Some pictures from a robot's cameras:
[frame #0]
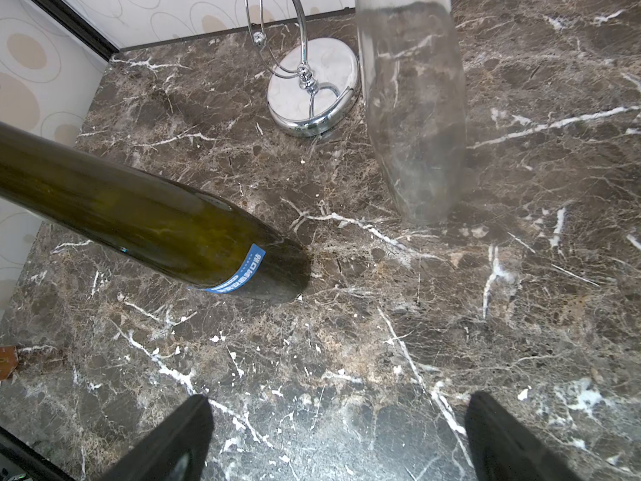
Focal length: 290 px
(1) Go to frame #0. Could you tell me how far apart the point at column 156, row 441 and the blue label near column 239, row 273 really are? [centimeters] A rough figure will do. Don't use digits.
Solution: eighteen centimetres
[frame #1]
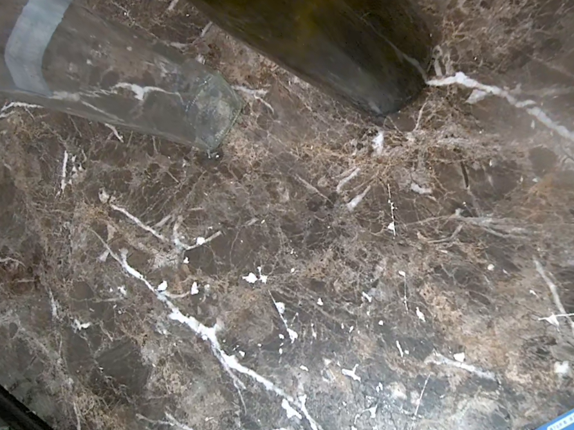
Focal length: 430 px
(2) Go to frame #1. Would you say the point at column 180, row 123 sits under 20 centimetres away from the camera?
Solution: no
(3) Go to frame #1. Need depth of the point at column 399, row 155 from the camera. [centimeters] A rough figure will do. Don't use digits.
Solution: thirty centimetres
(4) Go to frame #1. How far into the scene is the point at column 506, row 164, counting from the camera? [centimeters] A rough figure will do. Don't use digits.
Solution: twenty-five centimetres
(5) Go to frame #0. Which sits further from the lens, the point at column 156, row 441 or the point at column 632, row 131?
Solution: the point at column 632, row 131
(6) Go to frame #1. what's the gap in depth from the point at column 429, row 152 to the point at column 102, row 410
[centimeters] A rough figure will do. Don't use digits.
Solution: nineteen centimetres
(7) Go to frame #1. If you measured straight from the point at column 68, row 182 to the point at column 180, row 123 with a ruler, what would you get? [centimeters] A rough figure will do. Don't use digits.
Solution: twenty-one centimetres
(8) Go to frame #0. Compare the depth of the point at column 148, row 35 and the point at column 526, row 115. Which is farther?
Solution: the point at column 148, row 35
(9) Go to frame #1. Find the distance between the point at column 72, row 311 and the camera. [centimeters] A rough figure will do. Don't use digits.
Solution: fifty-one centimetres
